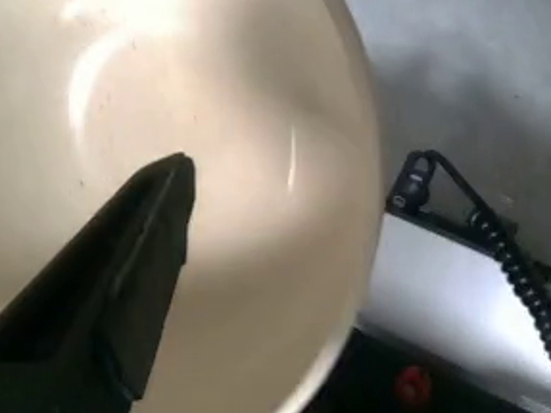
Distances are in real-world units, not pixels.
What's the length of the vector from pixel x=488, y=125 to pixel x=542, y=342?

Around 28.6 centimeters, point to point.

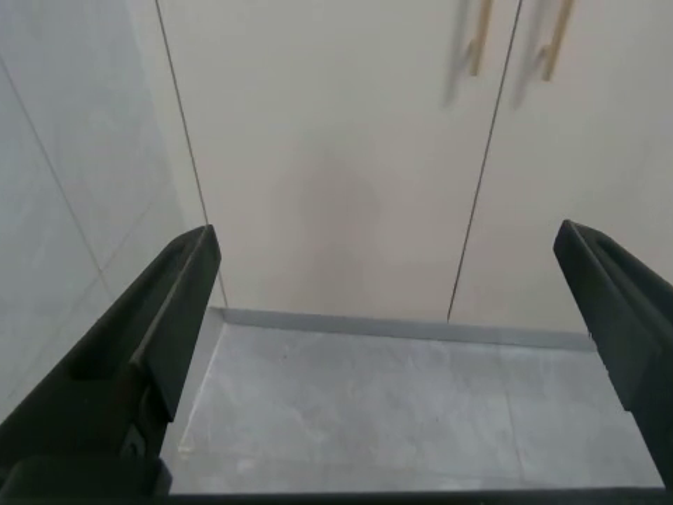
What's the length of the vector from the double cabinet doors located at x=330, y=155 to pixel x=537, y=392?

Around 57.7 centimeters, point to point.

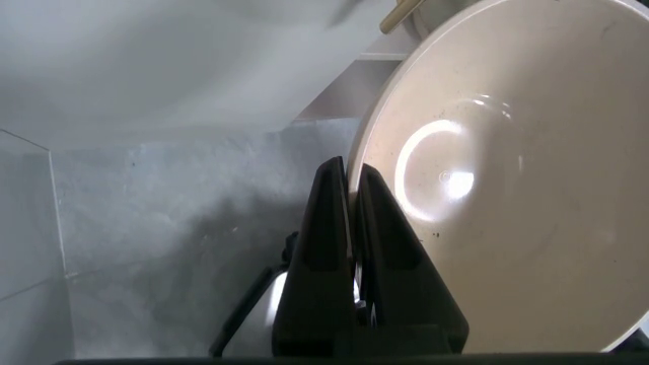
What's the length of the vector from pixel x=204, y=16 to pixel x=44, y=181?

Around 54.8 centimeters, point to point.

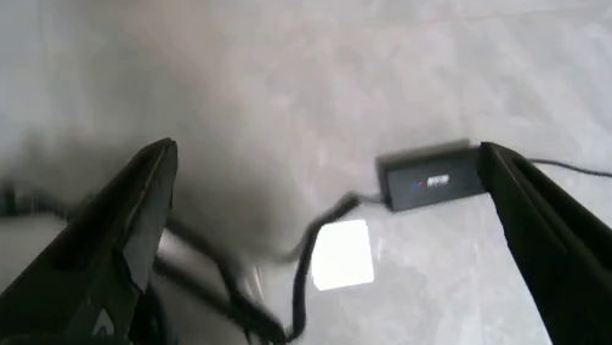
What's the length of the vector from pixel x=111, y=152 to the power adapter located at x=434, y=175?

Around 62.0 centimeters, point to point.

